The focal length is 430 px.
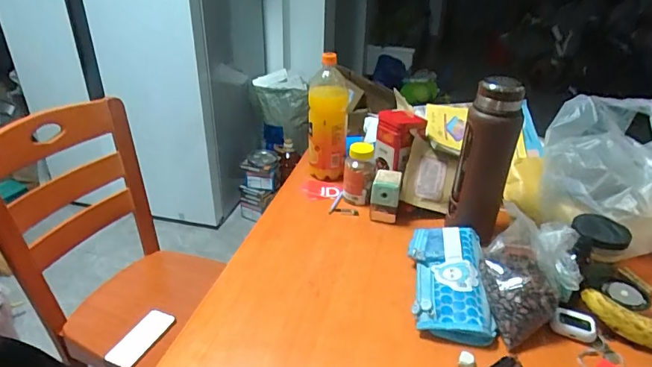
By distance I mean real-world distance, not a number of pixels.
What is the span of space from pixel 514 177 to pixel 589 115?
0.170 m

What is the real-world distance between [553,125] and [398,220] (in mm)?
350

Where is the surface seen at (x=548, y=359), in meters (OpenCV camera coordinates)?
(0.302, 0.239, 0.580)

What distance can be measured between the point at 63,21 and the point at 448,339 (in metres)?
1.897

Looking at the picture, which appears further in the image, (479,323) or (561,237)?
(561,237)

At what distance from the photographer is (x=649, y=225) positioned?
671 mm

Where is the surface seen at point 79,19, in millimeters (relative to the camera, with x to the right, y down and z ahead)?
(-979, -650, 1701)

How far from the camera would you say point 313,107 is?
96.3 centimetres

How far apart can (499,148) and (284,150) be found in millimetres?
1500

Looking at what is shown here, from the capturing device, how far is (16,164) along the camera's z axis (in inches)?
41.62

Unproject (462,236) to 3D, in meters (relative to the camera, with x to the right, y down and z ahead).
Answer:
(0.234, 0.092, 0.736)

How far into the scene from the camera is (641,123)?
849mm

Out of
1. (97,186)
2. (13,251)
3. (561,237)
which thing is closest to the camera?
(561,237)

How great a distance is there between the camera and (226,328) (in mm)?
620

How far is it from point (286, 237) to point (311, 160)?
0.249 m

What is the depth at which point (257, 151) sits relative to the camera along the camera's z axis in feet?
6.817

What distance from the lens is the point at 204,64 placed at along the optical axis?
1.791 metres

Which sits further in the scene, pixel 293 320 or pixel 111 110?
pixel 111 110

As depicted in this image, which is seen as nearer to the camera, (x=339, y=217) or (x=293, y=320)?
(x=293, y=320)

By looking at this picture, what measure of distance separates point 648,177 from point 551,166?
147 mm

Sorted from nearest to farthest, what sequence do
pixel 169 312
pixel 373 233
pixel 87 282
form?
pixel 373 233, pixel 169 312, pixel 87 282

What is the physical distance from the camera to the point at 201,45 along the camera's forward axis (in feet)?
5.909

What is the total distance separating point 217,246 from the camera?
2.002 metres
